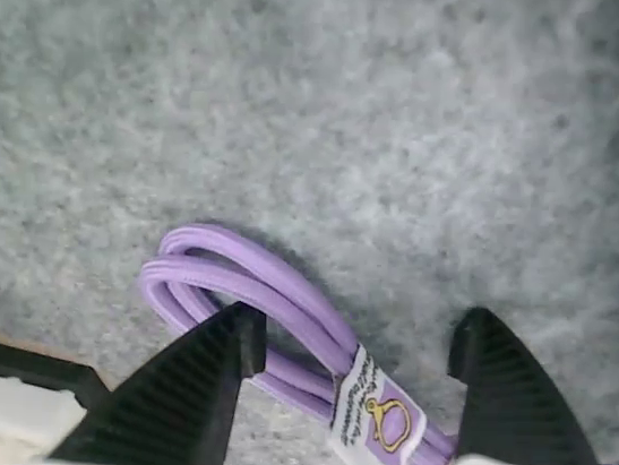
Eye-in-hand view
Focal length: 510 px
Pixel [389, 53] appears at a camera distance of 3.6 in.
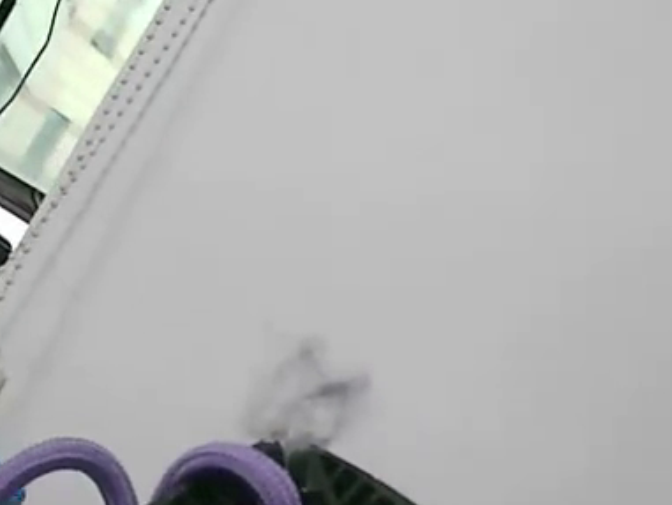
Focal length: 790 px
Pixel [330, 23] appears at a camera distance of 23.7 in.
